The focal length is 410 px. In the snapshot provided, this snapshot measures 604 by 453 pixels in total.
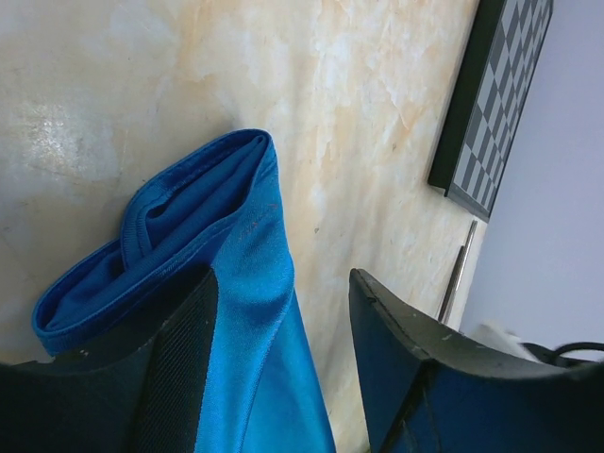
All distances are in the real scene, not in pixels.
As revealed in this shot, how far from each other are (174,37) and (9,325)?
0.090 m

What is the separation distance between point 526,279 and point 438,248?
441 mm

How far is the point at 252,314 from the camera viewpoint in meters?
0.170

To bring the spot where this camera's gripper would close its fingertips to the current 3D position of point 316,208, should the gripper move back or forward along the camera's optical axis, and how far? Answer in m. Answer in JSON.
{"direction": "forward", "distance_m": 0.065}

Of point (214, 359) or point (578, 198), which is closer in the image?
point (214, 359)

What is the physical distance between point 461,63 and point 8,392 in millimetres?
398

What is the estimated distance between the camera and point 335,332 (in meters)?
0.284

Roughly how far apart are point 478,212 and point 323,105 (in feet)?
1.313

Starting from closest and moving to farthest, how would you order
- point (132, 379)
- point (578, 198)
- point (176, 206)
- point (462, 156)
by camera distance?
1. point (132, 379)
2. point (176, 206)
3. point (462, 156)
4. point (578, 198)

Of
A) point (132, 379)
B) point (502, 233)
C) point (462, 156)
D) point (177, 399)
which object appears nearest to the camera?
point (132, 379)

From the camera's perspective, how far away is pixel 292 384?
20.5 cm

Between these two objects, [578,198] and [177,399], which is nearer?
[177,399]

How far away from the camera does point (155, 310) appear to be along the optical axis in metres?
0.102

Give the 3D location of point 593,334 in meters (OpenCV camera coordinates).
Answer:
(0.542, 0.202, 0.781)

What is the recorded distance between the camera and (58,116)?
95 mm

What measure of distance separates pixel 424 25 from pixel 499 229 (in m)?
0.654

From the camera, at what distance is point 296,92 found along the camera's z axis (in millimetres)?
173

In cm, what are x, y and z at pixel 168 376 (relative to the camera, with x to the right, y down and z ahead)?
(-3.0, 3.3, 8.9)

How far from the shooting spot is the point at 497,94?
0.424 metres

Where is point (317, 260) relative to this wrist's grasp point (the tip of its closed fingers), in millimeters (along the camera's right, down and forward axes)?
(16, 0, 83)

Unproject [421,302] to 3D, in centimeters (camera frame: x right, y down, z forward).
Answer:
(14.0, 9.0, 48.8)

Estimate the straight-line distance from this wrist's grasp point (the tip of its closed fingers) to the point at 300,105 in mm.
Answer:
78

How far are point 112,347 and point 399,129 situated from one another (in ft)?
0.807

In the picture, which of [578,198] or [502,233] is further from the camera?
[502,233]

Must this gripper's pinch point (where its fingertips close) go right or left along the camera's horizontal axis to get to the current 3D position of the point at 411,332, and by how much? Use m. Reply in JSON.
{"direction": "right", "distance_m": 0.031}

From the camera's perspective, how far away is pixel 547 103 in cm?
74.2

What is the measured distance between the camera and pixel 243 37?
0.455 ft
